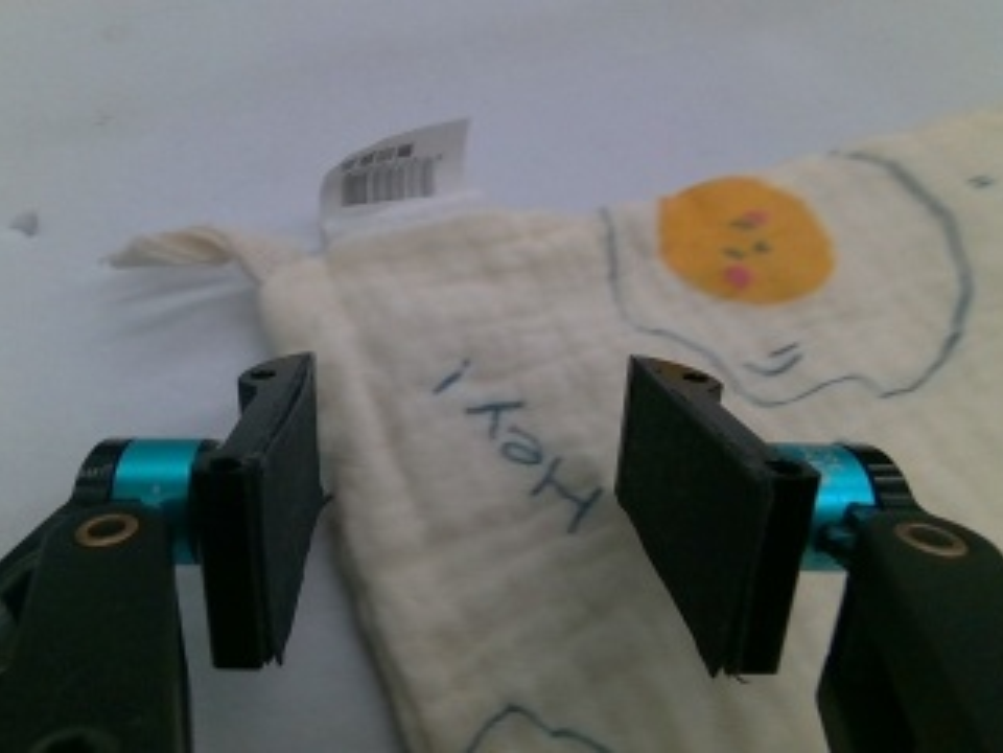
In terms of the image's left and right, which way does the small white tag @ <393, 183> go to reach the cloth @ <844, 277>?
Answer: right
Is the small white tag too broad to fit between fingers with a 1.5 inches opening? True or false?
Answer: false
